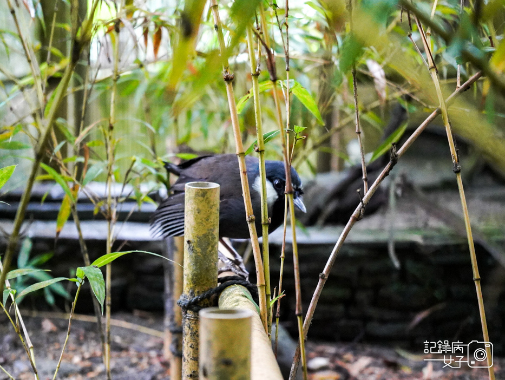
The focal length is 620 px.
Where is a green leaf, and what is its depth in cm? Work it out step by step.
Pixel: (117, 255)
Opposite edges: (92, 262), (178, 263)
Span in pixels = √((178 − 92)² + (263 − 262)²) = 86 px
Physical span ≈ 10.6 cm
Distance = focal length × physical span / span in pixels = 620 × 10.6 / 86 = 76.4 cm
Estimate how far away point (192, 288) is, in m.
0.759
